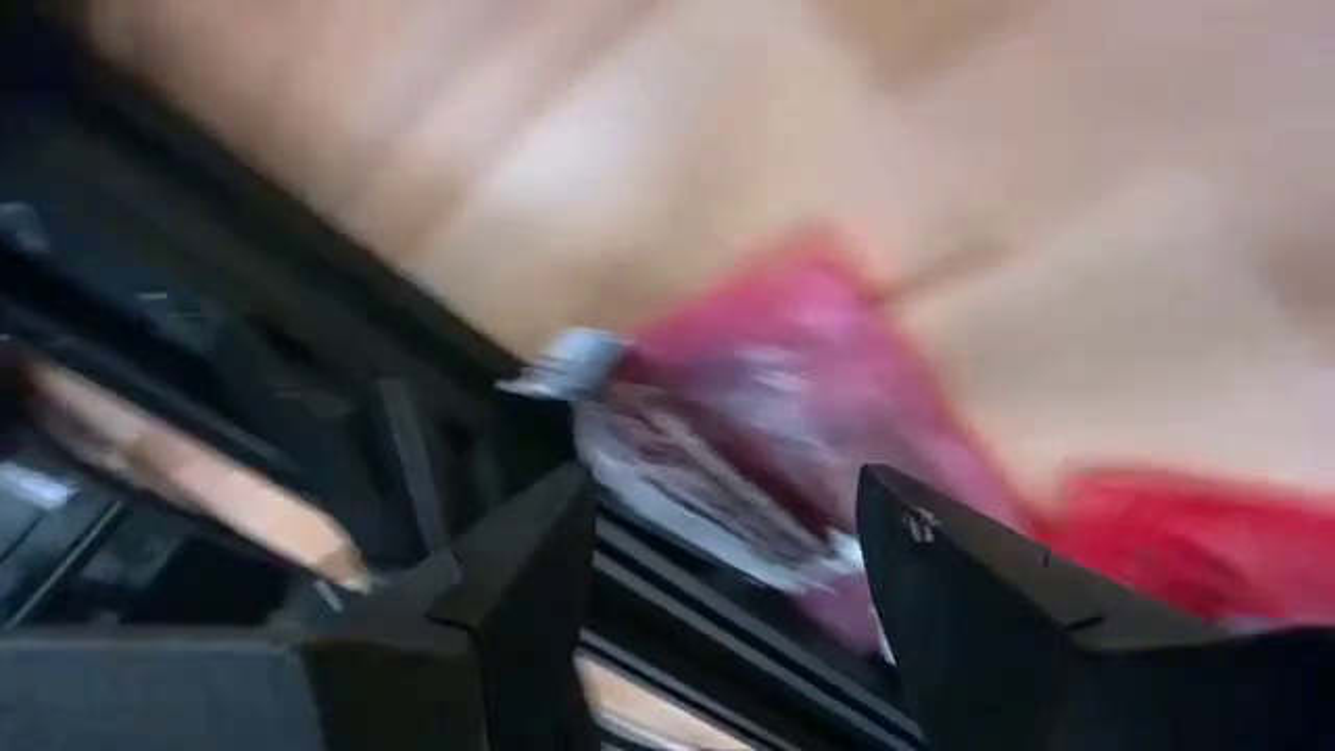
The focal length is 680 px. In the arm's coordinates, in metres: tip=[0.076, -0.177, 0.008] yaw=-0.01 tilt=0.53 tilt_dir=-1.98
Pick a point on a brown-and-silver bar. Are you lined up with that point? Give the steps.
Brown-and-silver bar: pixel (628, 420)
Spot straight below the gripper: (755, 387)
Gap right in the picture ≈ -0.023 m
Gap up in the picture ≈ -0.007 m
Picture right, in the arm's axes = (cos(yaw), sin(yaw)) = (cos(-0.01), sin(-0.01)) = (1.000, -0.010)
Picture up, in the arm's axes = (-sin(yaw), cos(yaw)) = (0.010, 1.000)
Move = gap right × picture right + gap up × picture up = -0.023 × (1.000, -0.010) + (-0.007) × (0.010, 1.000) = (-0.023, -0.007) m
Target = tip + move = (0.076, -0.177) + (-0.023, -0.007) = (0.053, -0.184) m
Length of the move = √((-0.023)² + (-0.007)²) = 0.024 m
Lined up (within 0.02 m)? 0.024 ≥ 0.02, so no
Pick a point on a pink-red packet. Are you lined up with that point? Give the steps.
Pink-red packet: pixel (835, 397)
Spot straight below the gripper: (755, 387)
Gap right in the picture ≈ 0.015 m
Gap up in the picture ≈ 0.000 m
Picture right, in the arm's axes = (cos(yaw), sin(yaw)) = (cos(-0.01), sin(-0.01)) = (1.000, -0.010)
Picture up, in the arm's axes = (-sin(yaw), cos(yaw)) = (0.010, 1.000)
Move = gap right × picture right + gap up × picture up = 0.015 × (1.000, -0.010) + 0.000 × (0.010, 1.000) = (0.015, 0.000) m
Target = tip + move = (0.076, -0.177) + (0.015, 0.000) = (0.091, -0.177) m
Length of the move = √(0.015² + 0.000²) = 0.015 m
Lined up (within 0.02 m)? 0.015 < 0.02, so yes
